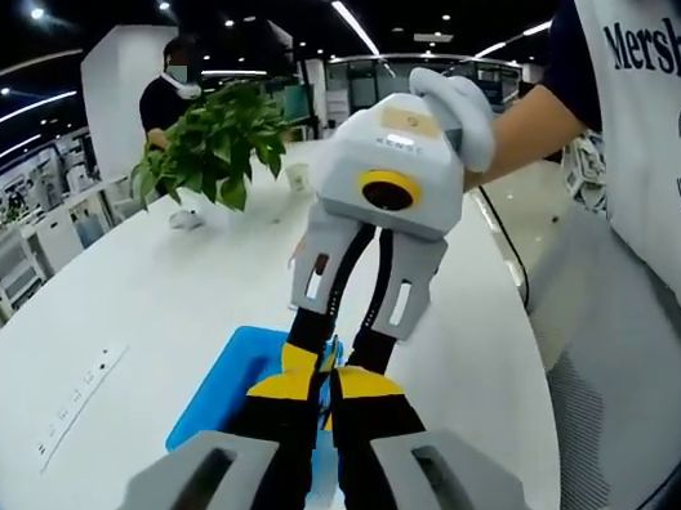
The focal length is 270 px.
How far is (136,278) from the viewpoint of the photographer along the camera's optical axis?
472 millimetres

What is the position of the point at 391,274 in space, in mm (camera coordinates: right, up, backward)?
(29, -11, -152)

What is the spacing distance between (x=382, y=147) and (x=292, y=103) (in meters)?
1.776

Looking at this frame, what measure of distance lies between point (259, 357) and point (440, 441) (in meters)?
0.284

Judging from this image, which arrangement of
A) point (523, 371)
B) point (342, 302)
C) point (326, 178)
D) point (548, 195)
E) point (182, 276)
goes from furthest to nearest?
point (548, 195) > point (182, 276) > point (342, 302) > point (523, 371) > point (326, 178)

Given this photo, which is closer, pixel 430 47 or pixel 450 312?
pixel 450 312

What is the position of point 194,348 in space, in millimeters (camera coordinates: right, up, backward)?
(-198, -131, -319)

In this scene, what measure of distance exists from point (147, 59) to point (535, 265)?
156.03 inches

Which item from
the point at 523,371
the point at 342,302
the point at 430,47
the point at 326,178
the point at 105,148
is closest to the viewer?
the point at 326,178

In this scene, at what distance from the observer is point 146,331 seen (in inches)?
13.48

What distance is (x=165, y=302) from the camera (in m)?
0.405

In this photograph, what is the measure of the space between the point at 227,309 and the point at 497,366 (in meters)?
0.379

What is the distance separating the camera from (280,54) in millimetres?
1493

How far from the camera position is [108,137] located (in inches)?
85.19

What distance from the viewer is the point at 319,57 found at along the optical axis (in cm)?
506.6

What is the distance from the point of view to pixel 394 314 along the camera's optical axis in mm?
147

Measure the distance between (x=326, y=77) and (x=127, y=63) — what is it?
177.79 inches

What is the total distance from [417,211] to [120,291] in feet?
1.951

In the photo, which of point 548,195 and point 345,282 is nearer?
point 345,282

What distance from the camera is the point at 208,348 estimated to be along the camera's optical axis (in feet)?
1.051

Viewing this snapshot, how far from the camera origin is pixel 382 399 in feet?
0.273

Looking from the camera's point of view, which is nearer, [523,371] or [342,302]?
[523,371]

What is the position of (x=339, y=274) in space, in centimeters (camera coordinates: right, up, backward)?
(0.0, -1.2, -15.9)
